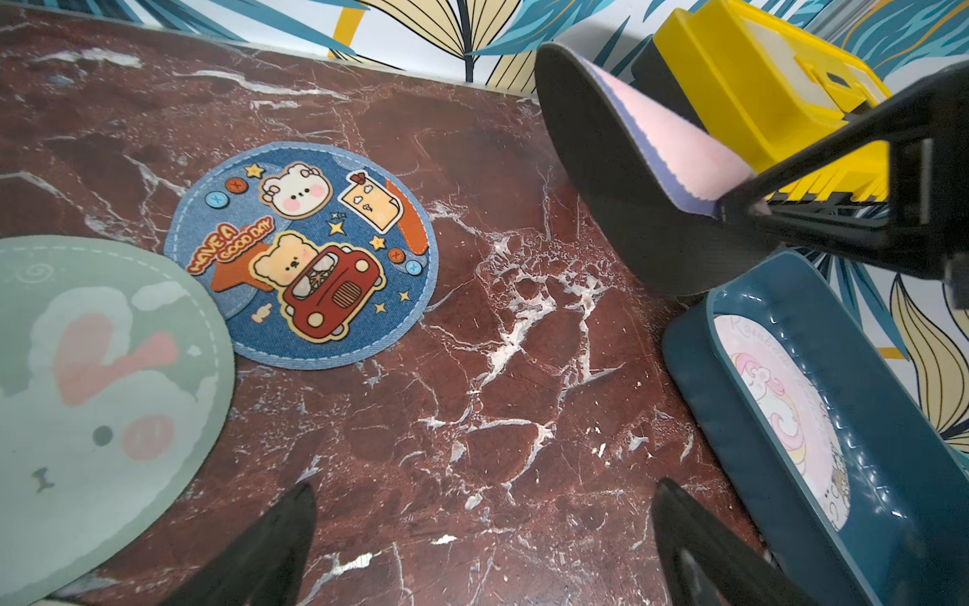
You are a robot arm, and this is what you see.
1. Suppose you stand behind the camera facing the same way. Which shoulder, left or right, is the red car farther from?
right
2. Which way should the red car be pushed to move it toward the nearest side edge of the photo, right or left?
left
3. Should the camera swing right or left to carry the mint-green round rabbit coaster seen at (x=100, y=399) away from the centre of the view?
right
